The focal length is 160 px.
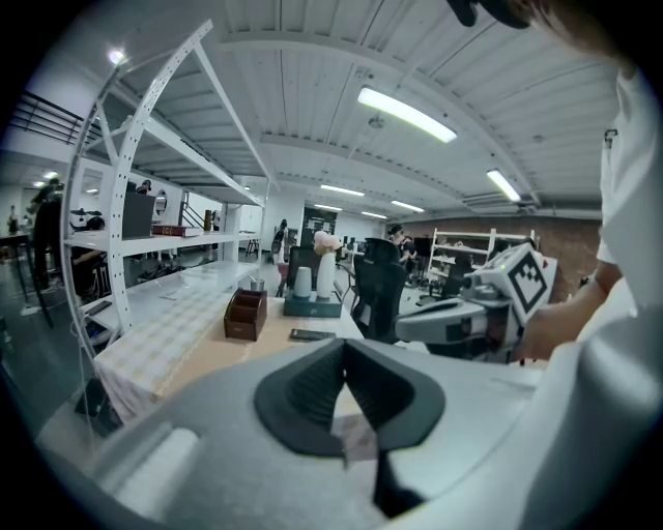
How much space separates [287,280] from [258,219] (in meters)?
4.454

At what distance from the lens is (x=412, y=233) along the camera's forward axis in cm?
526.7

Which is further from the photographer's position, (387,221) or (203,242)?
(387,221)

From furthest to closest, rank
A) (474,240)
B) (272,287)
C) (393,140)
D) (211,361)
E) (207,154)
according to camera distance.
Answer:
1. (474,240)
2. (272,287)
3. (393,140)
4. (207,154)
5. (211,361)

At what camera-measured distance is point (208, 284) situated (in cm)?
101.4

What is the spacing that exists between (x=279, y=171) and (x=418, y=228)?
486.4 cm

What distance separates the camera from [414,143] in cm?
204.3

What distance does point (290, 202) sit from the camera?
513.9 cm

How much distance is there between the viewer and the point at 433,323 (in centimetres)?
14.7

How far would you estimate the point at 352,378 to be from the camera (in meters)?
0.093

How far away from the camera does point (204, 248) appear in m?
3.682

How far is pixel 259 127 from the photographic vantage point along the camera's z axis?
6.571 feet

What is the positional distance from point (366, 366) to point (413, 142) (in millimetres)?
3051

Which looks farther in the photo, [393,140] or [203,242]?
[393,140]

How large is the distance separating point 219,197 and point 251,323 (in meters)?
1.738

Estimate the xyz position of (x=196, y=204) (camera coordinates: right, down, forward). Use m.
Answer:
(-4.178, -1.721, 3.510)

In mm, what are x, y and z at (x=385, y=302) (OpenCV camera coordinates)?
(340, 287, 1069)

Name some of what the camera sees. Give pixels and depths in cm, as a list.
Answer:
- holder [247, 314]: 44.9 cm
- remote [311, 334]: 48.7 cm
